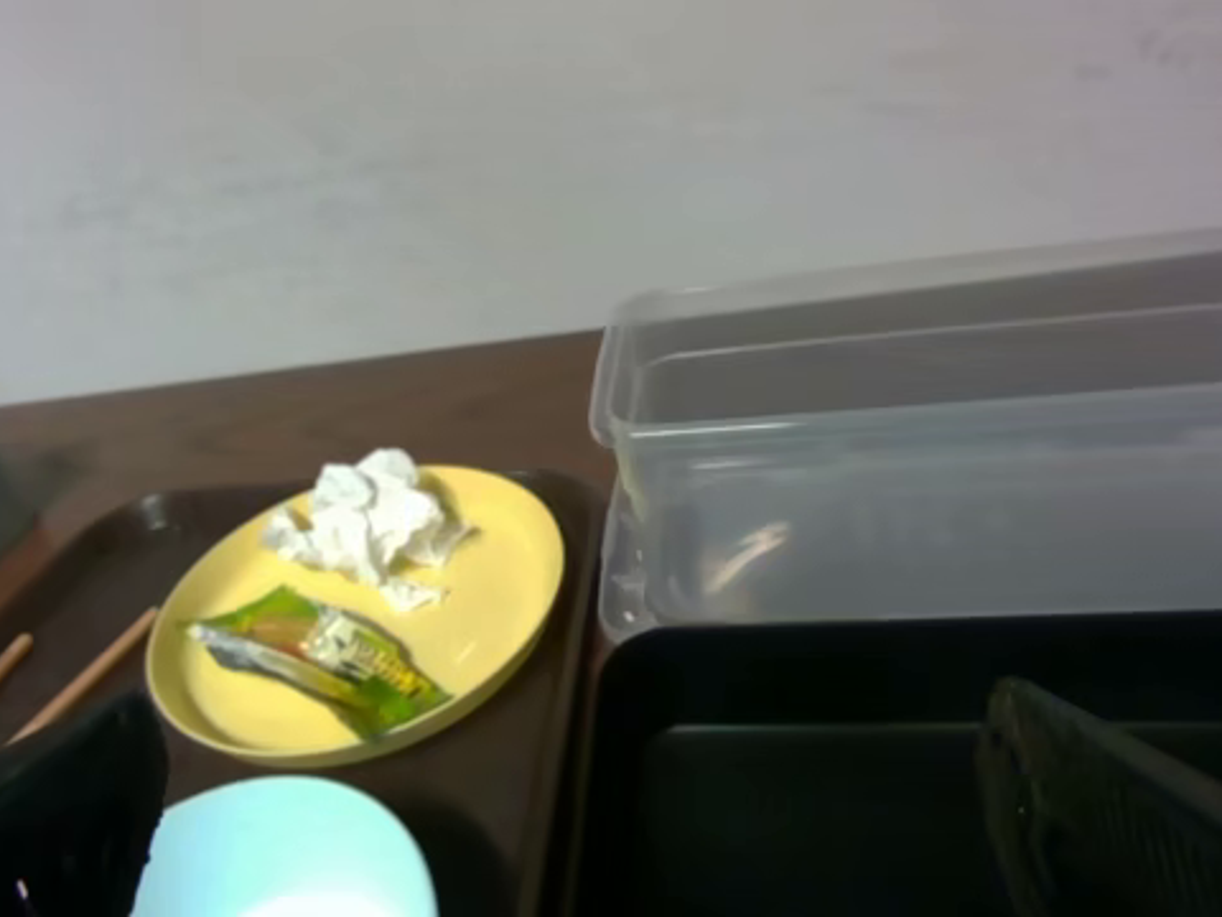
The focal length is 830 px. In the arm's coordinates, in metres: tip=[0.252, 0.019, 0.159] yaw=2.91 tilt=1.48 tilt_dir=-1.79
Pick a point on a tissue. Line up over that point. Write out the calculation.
Tissue: at (378, 520)
Where the gripper would land: below the image
Error right in the image ≈ -0.108 m
Error up in the image ≈ 0.249 m
Image right, in the arm's axes = (cos(yaw), sin(yaw)) = (cos(2.91), sin(2.91)) = (-0.973, 0.230)
Image up, in the arm's axes = (-sin(yaw), cos(yaw)) = (-0.230, -0.973)
Move = error right × image right + error up × image up = -0.108 × (-0.973, 0.230) + 0.249 × (-0.230, -0.973) = (0.048, -0.267) m
Goal = tip + move = (0.252, 0.019) + (0.048, -0.267) = (0.300, -0.248) m
Distance to move = √(0.048² + (-0.267)²) = 0.271 m
Lined up to begin with (within 0.02 m)? 0.271 ≥ 0.02, so no
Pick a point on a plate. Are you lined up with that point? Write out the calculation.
Plate: at (469, 635)
Where the gripper would land: below the image
Error right in the image ≈ -0.069 m
Error up in the image ≈ 0.201 m
Image right, in the arm's axes = (cos(yaw), sin(yaw)) = (cos(2.91), sin(2.91)) = (-0.973, 0.230)
Image up, in the arm's axes = (-sin(yaw), cos(yaw)) = (-0.230, -0.973)
Move = error right × image right + error up × image up = -0.069 × (-0.973, 0.230) + 0.201 × (-0.230, -0.973) = (0.021, -0.211) m
Goal = tip + move = (0.252, 0.019) + (0.021, -0.211) = (0.273, -0.192) m
Distance to move = √(0.021² + (-0.211)²) = 0.212 m
Lined up (within 0.02 m)? 0.212 ≥ 0.02, so no
